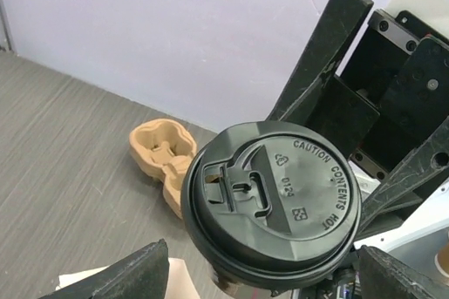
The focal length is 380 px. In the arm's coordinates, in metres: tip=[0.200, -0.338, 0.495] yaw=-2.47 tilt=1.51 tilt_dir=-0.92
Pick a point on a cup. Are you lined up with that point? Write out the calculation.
Cup: at (274, 201)
Spot straight below the gripper: (255, 261)
Offset right in the picture ≈ 0.007 m
Offset up in the picture ≈ 0.029 m
Picture right, in the arm's axes = (cos(yaw), sin(yaw)) = (cos(-2.47), sin(-2.47)) = (-0.783, -0.622)
Picture up, in the arm's axes = (-sin(yaw), cos(yaw)) = (0.622, -0.783)
Move = offset right · picture right + offset up · picture up = 0.007 · (-0.783, -0.622) + 0.029 · (0.622, -0.783) = (0.013, -0.027) m
Target = tip + move = (0.200, -0.338) + (0.013, -0.027) = (0.213, -0.365) m
Distance to move = √(0.013² + (-0.027)²) = 0.030 m
Lined up (within 0.02 m)? 0.030 ≥ 0.02, so no
